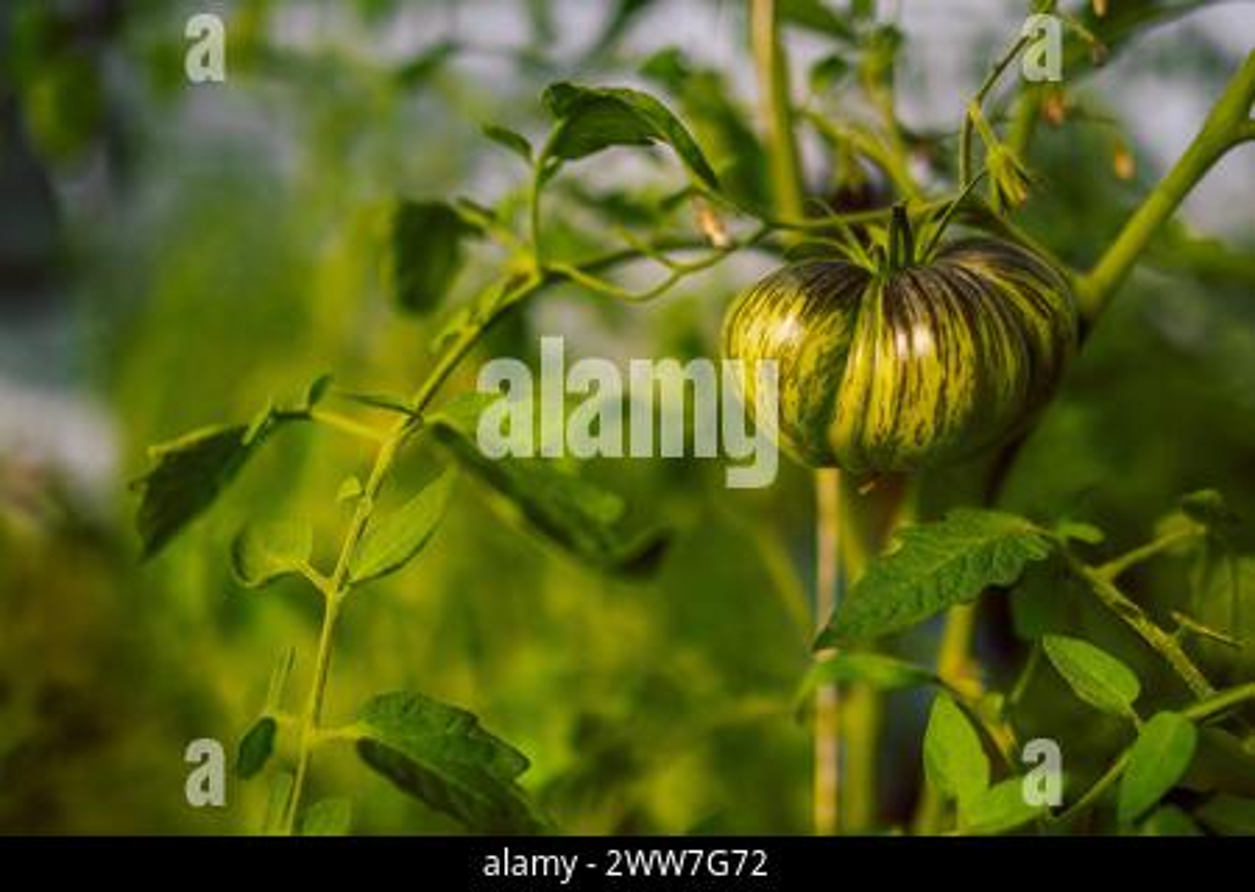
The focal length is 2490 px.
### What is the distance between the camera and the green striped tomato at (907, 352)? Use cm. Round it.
51 cm

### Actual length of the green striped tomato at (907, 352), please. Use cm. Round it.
7 cm

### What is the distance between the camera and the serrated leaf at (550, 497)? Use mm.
597 mm

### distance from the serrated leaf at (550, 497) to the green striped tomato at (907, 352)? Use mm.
121 mm

